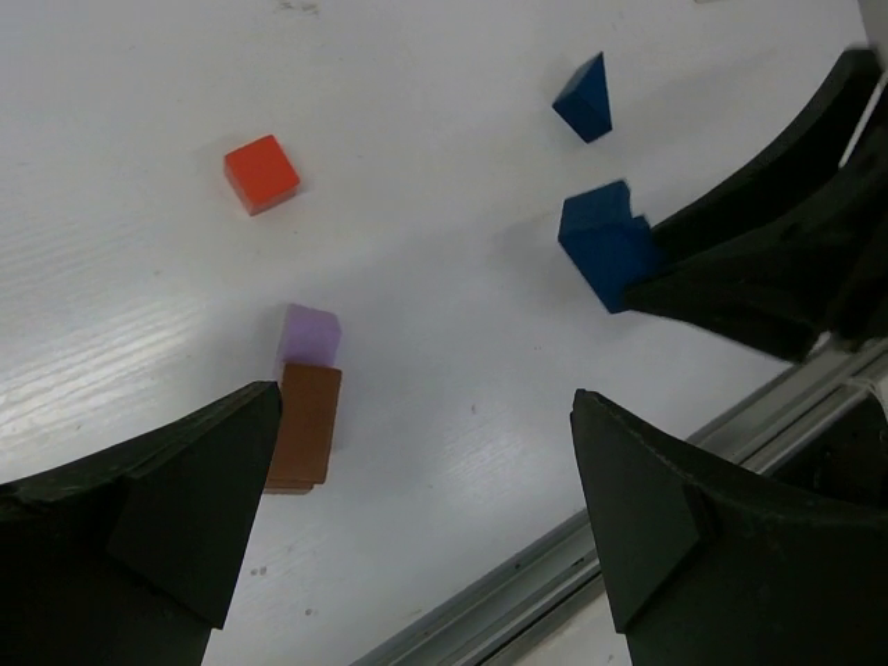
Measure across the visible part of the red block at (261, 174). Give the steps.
Actual span ≈ 3.3 cm
Opposite edges: (234, 188), (288, 161)
Span in the image = sqrt((288 - 234)^2 + (188 - 161)^2) = 60 px
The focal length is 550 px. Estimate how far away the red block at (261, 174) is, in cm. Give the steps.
Distance from the camera = focal length * actual span / span in the image = 550 * 3.3 / 60 = 30.2 cm
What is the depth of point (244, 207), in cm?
31.3
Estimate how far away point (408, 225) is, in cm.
35.3
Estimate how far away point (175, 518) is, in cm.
9.5
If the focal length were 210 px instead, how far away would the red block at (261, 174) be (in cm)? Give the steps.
Distance from the camera = focal length * actual span / span in the image = 210 * 3.3 / 60 = 11.6 cm
